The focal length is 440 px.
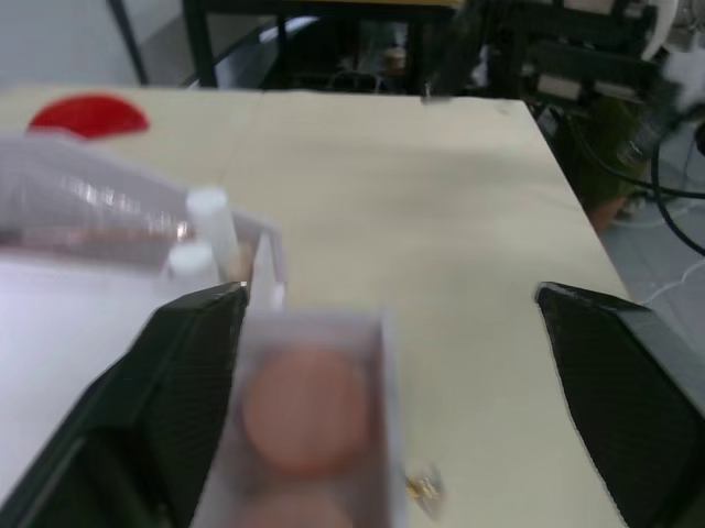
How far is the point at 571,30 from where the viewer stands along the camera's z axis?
0.196 m

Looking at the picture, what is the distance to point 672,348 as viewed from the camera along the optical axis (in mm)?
66

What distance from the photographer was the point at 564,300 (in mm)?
91

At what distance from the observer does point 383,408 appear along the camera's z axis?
18.3cm

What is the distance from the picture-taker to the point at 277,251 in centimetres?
32.8

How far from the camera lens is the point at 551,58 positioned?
0.208 m

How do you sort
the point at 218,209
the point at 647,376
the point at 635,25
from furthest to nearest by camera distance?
the point at 218,209 → the point at 635,25 → the point at 647,376

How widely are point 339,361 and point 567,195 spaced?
1.260 feet

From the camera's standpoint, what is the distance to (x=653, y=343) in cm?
6.7

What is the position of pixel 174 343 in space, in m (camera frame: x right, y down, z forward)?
(-0.028, 0.013, 0.067)

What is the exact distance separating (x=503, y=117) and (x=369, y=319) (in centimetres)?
52.4

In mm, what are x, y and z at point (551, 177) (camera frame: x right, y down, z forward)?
(233, -100, 506)

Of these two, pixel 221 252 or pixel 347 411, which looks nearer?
pixel 347 411

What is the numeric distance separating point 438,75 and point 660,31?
97 mm

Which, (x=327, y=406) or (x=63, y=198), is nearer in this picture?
(x=327, y=406)

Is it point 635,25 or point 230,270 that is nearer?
point 635,25

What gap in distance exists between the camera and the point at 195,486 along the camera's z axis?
0.070 metres

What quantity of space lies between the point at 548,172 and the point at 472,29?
384mm

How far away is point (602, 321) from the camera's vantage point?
7.6cm

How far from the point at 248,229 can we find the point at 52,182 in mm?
133

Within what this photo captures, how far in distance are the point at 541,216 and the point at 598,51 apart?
275mm

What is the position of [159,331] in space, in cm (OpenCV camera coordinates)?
(-3.2, 1.1, 7.0)

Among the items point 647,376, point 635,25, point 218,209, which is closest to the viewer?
point 647,376
